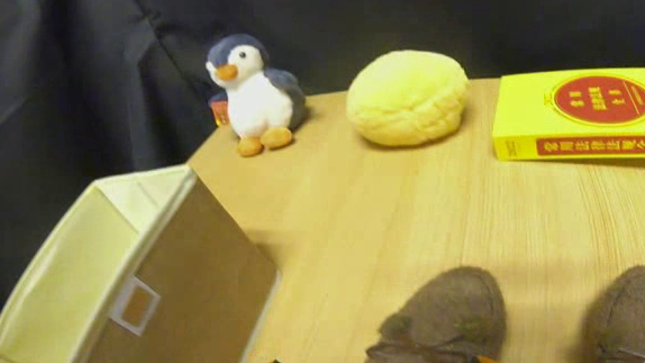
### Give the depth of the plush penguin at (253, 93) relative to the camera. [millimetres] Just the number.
544

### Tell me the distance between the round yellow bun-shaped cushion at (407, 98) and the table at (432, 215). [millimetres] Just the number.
170

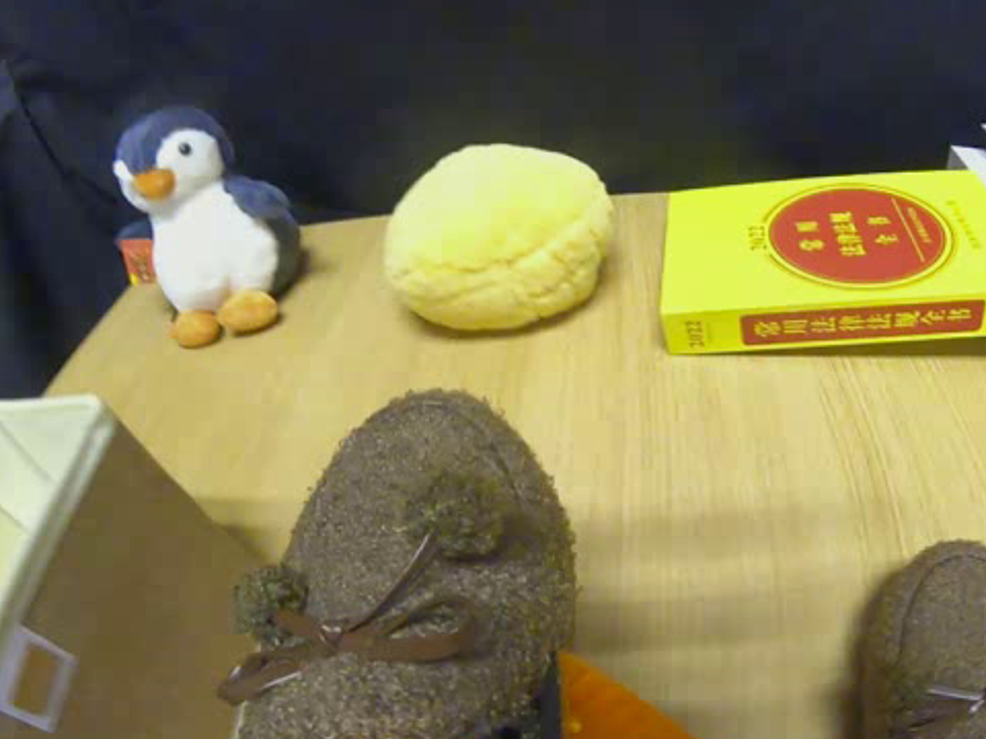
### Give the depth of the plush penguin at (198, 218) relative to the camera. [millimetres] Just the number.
504

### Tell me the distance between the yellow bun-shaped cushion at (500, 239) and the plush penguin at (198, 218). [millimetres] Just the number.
274

